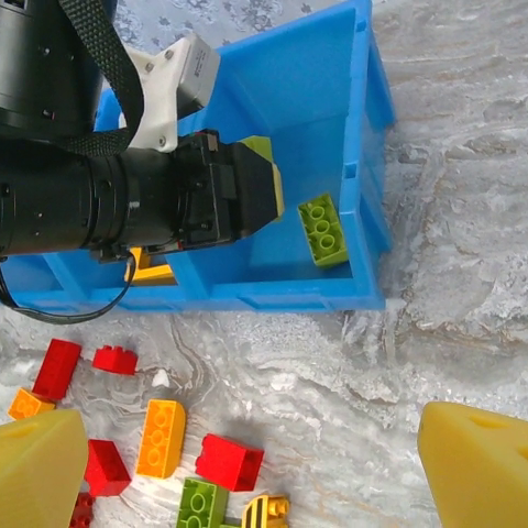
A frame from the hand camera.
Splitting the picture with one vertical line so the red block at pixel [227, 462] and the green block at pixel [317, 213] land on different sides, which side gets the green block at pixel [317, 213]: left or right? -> right
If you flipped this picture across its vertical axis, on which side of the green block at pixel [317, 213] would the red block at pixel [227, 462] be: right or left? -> right
